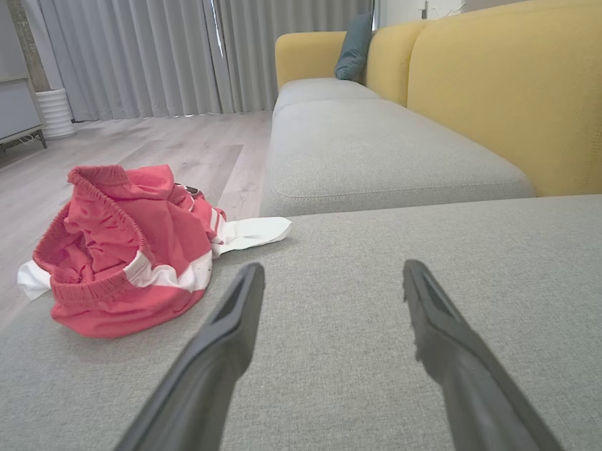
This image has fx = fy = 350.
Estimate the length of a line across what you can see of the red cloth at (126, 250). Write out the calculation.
Real size: about 15.5 cm
Edge pixels: (55, 219), (205, 286)
Apparent size = sqrt((205 - 55)^2 + (286 - 219)^2) = 164 px
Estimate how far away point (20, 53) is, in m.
2.637
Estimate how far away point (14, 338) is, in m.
0.306
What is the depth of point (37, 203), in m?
1.580
